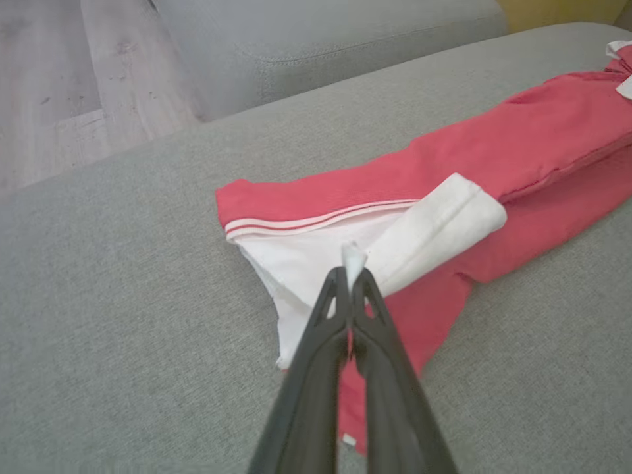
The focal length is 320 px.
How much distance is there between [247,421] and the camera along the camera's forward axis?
0.556 feet

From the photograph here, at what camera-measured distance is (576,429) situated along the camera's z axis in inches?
6.24

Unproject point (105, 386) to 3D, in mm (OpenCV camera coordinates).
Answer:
(-118, 84, 185)

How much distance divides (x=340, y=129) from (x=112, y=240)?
0.211m

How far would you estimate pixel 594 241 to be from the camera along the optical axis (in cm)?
22.2

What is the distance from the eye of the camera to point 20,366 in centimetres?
19.6

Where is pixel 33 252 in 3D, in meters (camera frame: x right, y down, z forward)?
(-0.208, 0.012, 0.249)

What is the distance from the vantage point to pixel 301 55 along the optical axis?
0.483 metres

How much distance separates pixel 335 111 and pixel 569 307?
10.58 inches

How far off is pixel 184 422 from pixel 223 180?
180mm

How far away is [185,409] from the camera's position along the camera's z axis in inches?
6.87

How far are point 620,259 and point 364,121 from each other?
244 mm

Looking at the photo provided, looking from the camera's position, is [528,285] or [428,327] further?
[528,285]

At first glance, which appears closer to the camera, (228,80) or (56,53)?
(228,80)

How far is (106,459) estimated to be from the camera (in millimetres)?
164

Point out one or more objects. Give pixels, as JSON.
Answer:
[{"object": "white sleeve", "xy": [353, 255]}]

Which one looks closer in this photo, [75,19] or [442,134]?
[442,134]

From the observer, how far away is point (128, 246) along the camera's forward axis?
0.242 m
